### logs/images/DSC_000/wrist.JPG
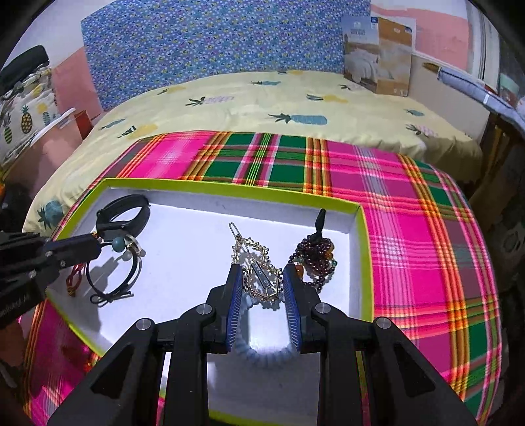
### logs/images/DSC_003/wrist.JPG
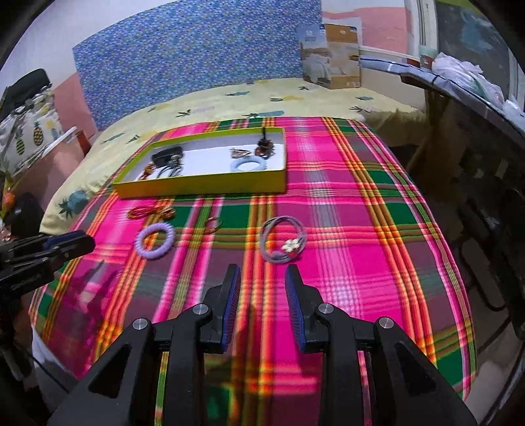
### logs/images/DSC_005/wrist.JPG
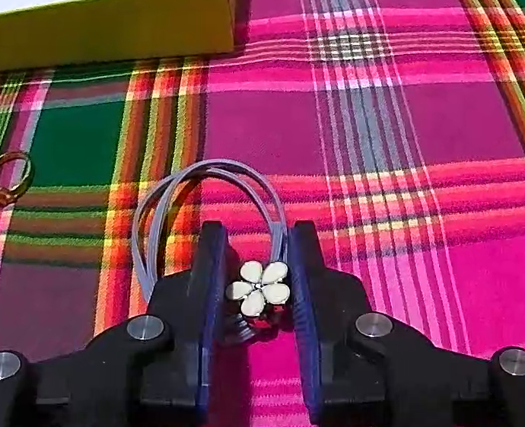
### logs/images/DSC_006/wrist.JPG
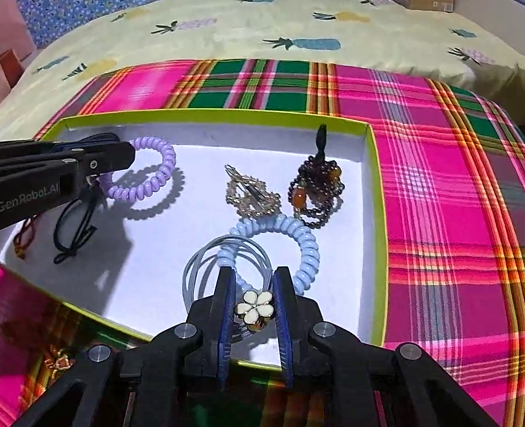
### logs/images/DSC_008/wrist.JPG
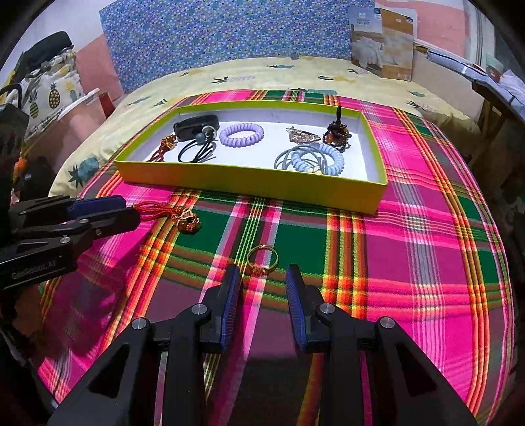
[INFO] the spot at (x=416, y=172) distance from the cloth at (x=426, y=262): 5 inches.
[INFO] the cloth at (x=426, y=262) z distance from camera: 5 inches.
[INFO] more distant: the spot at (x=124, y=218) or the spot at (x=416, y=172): The spot at (x=416, y=172).
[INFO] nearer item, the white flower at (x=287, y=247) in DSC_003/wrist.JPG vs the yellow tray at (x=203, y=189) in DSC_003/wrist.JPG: The white flower.
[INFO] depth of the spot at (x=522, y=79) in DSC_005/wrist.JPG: 6 inches.
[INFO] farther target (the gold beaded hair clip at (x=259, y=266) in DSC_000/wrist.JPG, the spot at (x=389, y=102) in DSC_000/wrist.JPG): The spot at (x=389, y=102) in DSC_000/wrist.JPG.
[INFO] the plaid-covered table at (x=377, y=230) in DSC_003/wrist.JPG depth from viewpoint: 8 inches.
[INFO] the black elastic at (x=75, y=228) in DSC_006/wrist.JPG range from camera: 7 inches.
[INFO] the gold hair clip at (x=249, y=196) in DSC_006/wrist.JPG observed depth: 7 inches.
